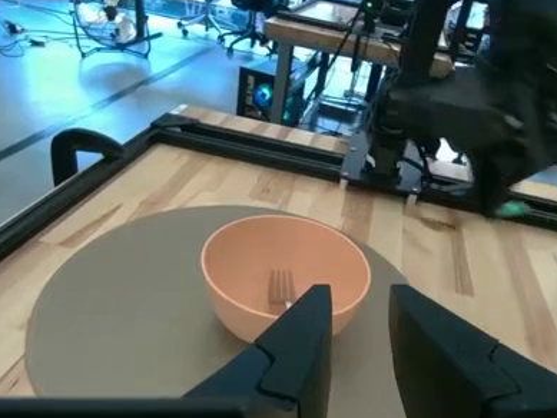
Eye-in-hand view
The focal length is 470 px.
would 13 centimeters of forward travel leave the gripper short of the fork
Yes.

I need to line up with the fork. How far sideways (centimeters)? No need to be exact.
left: 5

